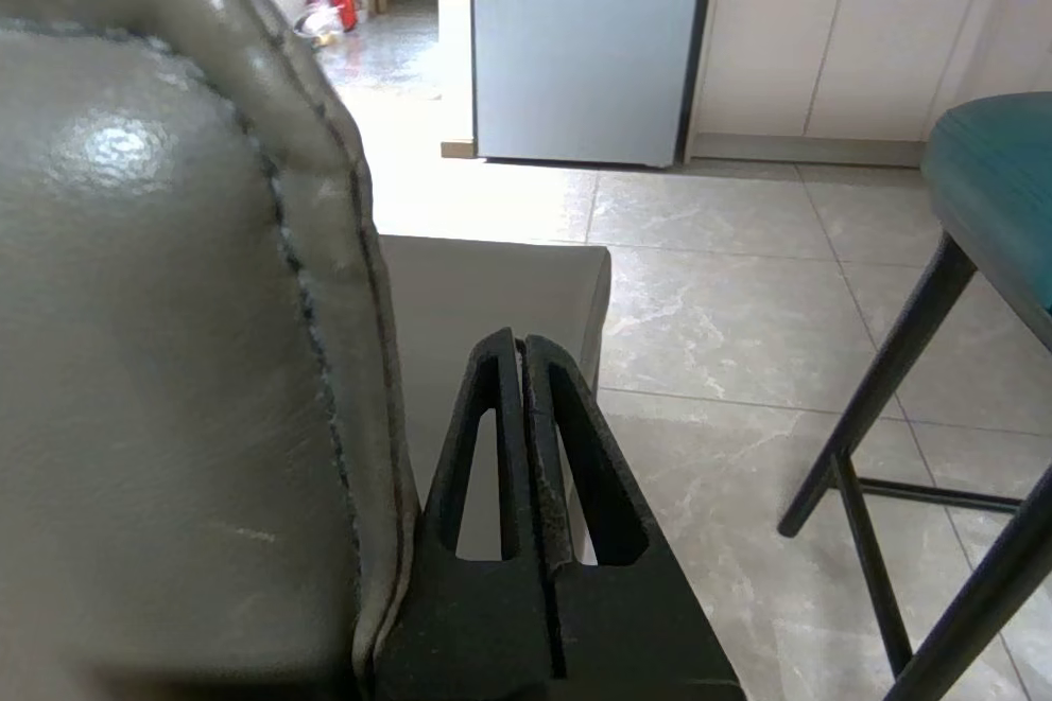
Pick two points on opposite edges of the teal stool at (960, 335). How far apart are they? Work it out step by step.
True size ≈ 50.6 cm
Edge pixels: (960, 106), (960, 675)
Apparent size = 675 − 106 = 569 px
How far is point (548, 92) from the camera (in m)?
2.112
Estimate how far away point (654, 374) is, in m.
1.302
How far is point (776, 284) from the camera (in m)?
1.563
